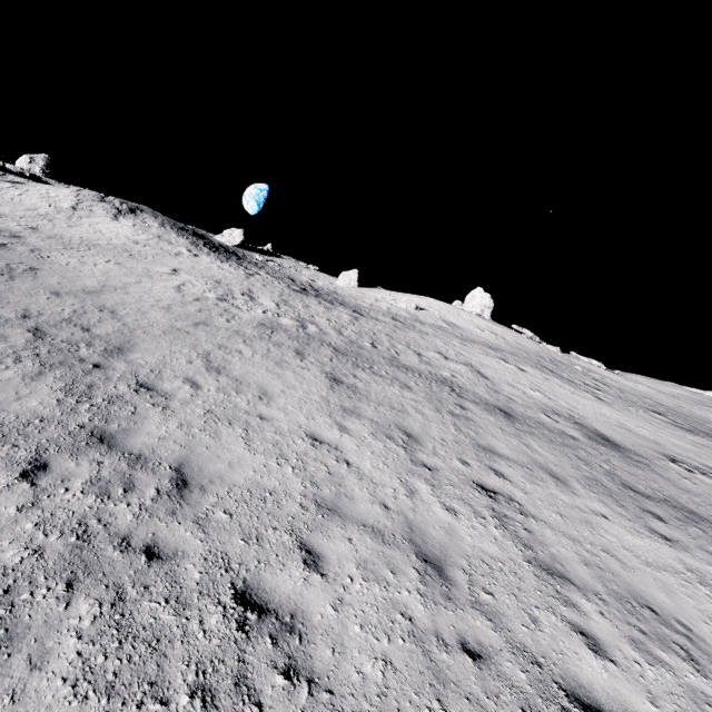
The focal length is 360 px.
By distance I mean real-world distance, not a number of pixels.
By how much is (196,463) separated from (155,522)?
1.47m

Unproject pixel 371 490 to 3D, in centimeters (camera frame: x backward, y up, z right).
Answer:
(-701, -264, 30)

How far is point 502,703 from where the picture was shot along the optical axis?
155 inches

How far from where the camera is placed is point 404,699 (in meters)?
3.70

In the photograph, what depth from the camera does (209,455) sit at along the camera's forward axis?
6.59 m

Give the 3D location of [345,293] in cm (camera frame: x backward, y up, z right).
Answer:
(-3872, 684, -115)

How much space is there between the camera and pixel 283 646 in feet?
12.6

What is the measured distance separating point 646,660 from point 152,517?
7.19m

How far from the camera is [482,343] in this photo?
28.6 m

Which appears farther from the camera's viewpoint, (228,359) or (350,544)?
(228,359)

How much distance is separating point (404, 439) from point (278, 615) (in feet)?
19.0

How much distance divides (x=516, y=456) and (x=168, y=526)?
356 inches

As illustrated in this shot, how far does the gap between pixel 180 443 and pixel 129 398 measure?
1.92m

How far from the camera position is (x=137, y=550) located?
4.41 m

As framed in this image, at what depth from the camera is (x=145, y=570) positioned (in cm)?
419

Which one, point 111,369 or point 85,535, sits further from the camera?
point 111,369

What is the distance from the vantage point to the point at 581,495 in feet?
29.8

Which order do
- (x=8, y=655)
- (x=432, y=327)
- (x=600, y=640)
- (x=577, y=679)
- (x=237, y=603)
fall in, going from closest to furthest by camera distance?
1. (x=8, y=655)
2. (x=237, y=603)
3. (x=577, y=679)
4. (x=600, y=640)
5. (x=432, y=327)

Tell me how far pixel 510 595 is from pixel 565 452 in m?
7.58

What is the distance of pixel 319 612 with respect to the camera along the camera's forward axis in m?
4.33

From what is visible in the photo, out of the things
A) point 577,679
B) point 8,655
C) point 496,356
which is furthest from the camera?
point 496,356

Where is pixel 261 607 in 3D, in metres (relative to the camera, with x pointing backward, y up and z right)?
(-4.18, -2.96, -1.10)

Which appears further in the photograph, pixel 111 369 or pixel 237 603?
pixel 111 369
